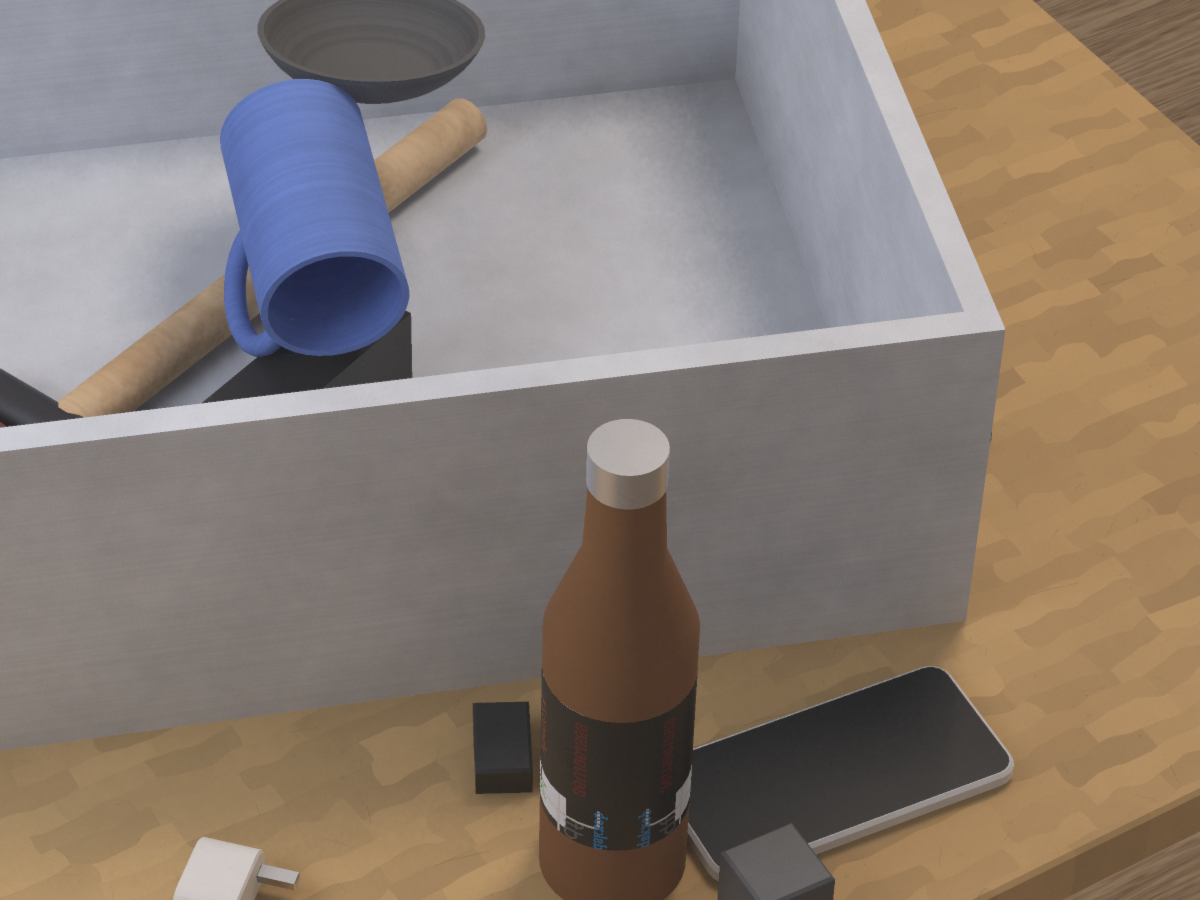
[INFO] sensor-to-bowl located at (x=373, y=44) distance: 5.5 feet
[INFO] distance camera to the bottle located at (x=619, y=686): 4.4 feet
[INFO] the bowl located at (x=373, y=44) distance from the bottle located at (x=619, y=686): 1.5 feet
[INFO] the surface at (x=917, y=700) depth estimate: 5.0 feet
